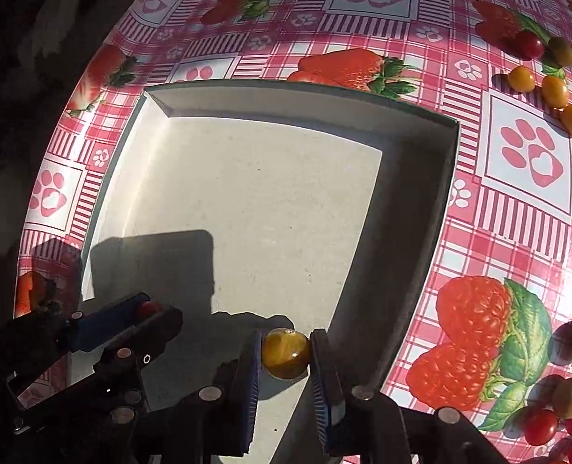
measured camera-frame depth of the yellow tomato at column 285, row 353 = 10.5 cm
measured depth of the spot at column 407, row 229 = 14.0 cm
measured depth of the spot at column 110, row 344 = 10.9 cm
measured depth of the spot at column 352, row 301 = 14.3 cm
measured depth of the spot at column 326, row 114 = 15.6 cm
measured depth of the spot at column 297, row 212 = 16.1 cm
